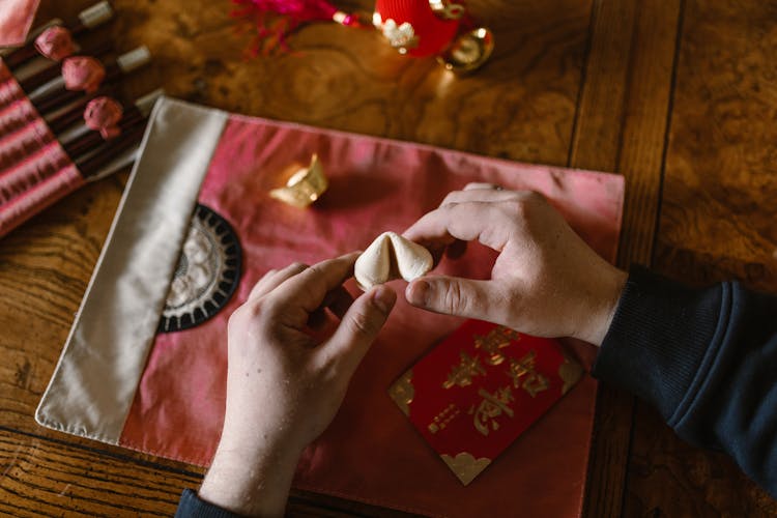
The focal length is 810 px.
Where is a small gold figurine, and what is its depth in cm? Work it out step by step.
Pixel: (301, 183)
Edges: (280, 200), (322, 169)
Apparent span = sqrt((322 - 280)^2 + (200 - 169)^2) = 52 px
Real span ≈ 4.6 cm
Distance = focal length * real span / apparent span = 810 * 4.6 / 52 = 71.7 cm
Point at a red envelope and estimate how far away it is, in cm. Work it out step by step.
Pixel: (482, 393)
Edges: (415, 426), (563, 351)
Apparent span = sqrt((563 - 415)^2 + (426 - 351)^2) = 166 px
Real span ≈ 13.7 cm
Distance = focal length * real span / apparent span = 810 * 13.7 / 166 = 66.8 cm
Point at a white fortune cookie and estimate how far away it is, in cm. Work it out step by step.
Pixel: (391, 261)
Edges: (354, 269), (431, 254)
Apparent span = sqrt((431 - 354)^2 + (269 - 254)^2) = 78 px
Real span ≈ 6.1 cm
Distance = focal length * real span / apparent span = 810 * 6.1 / 78 = 63.3 cm
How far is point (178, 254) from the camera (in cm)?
71.9
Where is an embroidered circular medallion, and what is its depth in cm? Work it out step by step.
Pixel: (202, 272)
Edges: (181, 329), (222, 218)
Apparent span = sqrt((222 - 181)^2 + (329 - 218)^2) = 118 px
Real span ≈ 10.5 cm
Distance = focal length * real span / apparent span = 810 * 10.5 / 118 = 72.1 cm
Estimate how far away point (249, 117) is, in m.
0.748
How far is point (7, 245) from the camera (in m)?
0.730
